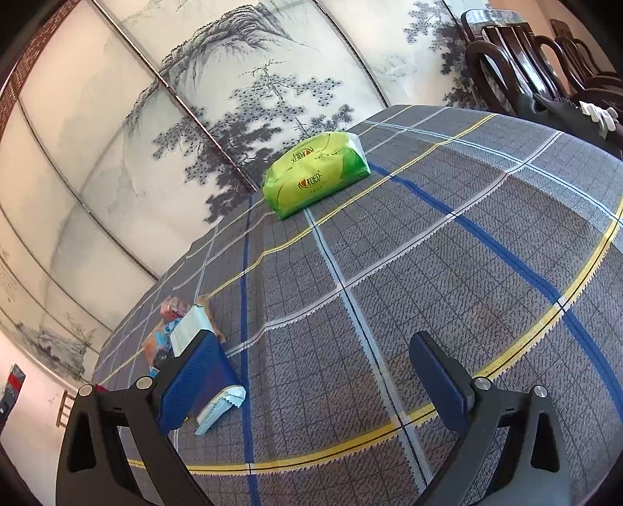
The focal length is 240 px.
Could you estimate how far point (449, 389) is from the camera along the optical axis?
6.4 centimetres

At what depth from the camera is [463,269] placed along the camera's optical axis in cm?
12.9

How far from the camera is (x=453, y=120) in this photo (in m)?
0.26

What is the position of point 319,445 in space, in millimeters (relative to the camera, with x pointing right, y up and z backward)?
(4, -101, -105)

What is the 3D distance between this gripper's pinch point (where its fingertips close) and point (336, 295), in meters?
0.05

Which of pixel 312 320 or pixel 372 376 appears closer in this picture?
pixel 372 376

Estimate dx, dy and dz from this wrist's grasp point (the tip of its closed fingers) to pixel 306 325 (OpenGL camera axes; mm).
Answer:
(-6, -9, -46)

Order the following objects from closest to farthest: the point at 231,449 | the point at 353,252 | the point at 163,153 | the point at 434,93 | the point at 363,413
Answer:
the point at 363,413
the point at 231,449
the point at 353,252
the point at 163,153
the point at 434,93

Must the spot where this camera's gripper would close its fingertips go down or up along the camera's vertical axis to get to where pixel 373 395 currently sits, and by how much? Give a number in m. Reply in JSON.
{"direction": "down", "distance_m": 0.034}

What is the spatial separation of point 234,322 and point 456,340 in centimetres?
20.1

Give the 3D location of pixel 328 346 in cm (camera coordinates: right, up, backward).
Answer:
(1.1, -5.5, -15.1)

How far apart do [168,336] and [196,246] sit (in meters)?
0.32

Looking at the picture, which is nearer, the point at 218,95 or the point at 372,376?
the point at 372,376

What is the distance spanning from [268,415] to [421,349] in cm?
11.0

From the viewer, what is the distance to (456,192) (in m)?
0.17

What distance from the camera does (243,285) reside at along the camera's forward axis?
26.8 cm

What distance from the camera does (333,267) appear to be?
20.1cm

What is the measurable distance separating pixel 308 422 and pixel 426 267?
12.3 cm

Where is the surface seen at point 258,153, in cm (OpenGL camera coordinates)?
(-15.0, 30.7, -60.2)

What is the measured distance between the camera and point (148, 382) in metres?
0.06

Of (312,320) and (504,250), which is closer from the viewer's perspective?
(504,250)

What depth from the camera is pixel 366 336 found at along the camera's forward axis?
0.462ft

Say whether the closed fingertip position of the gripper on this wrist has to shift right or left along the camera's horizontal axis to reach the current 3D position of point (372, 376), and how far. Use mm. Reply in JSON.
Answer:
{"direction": "right", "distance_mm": 32}

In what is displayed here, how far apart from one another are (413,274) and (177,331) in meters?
0.23

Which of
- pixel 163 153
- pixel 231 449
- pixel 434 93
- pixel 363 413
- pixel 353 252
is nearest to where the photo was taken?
pixel 363 413

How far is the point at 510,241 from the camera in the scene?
0.12m

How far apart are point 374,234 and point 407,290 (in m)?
0.07
